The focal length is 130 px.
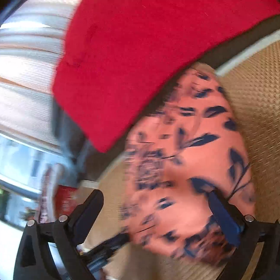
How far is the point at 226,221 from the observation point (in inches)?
2.57

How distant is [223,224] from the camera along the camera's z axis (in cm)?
6.8

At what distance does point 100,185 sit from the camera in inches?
29.46

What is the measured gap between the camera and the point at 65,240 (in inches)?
2.14

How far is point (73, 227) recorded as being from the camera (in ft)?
0.24
